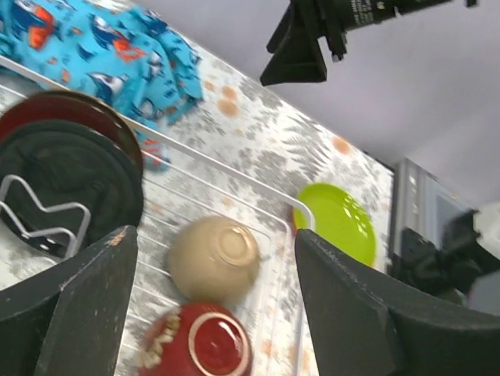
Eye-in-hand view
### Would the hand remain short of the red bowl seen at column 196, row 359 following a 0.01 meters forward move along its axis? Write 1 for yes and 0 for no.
1

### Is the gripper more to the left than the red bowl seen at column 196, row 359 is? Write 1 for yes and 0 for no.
0

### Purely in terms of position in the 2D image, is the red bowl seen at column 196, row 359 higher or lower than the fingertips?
lower

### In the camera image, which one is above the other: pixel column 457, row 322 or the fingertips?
the fingertips

